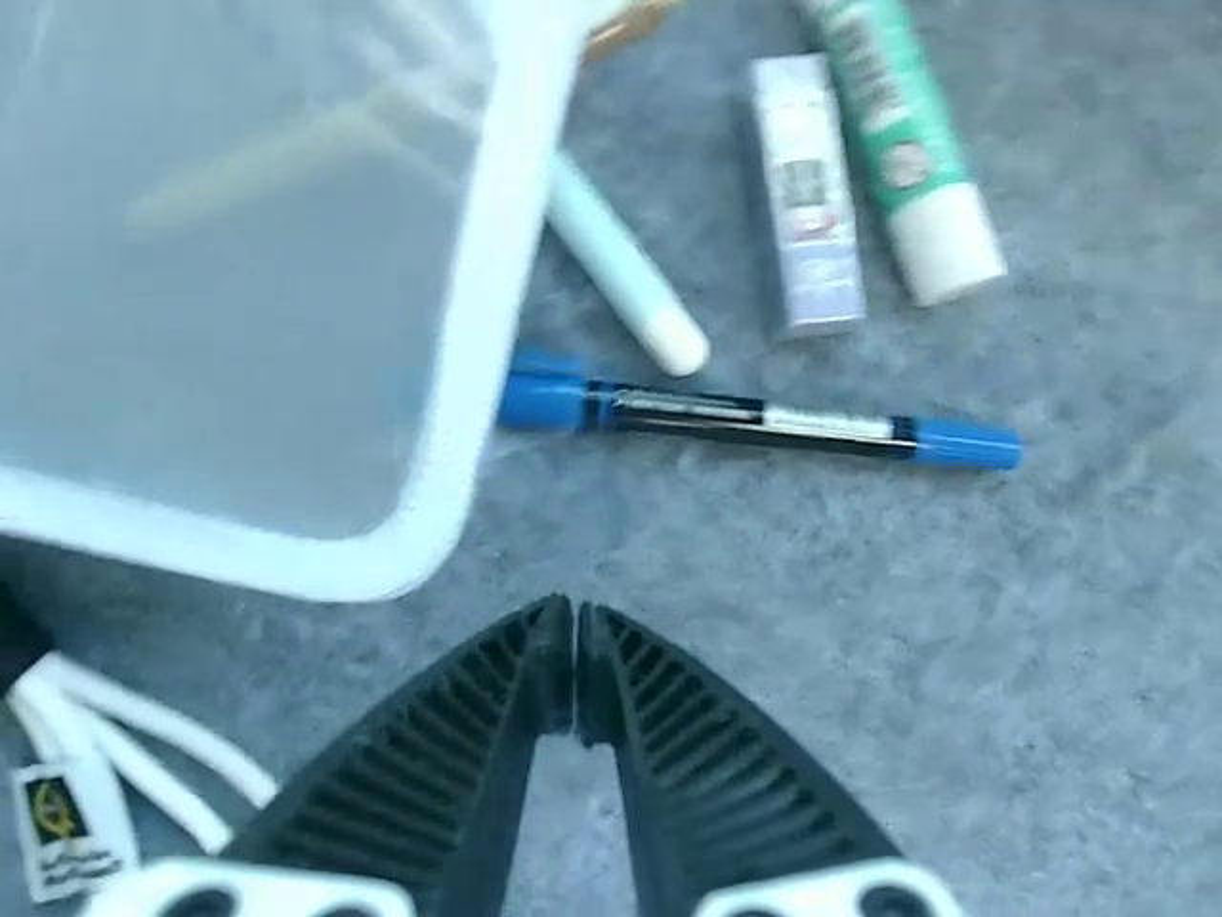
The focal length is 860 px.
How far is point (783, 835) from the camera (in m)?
0.084
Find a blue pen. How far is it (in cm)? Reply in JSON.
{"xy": [764, 415], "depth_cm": 19.2}
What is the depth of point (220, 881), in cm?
7.3
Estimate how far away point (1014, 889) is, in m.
0.199
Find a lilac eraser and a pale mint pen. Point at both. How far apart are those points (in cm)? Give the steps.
Lilac eraser: pixel (804, 190), depth ≈ 18.7 cm
Pale mint pen: pixel (621, 289), depth ≈ 19.0 cm
Offset in the image plane ≈ 4.5 cm
Depth offset = 19.0 - 18.7 = 0.3 cm
Total distance = √(offset in the image plane² + depth offset²) = √(4.5² + 0.3²) = 4.5 cm
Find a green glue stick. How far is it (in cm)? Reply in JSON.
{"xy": [886, 132], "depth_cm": 18.9}
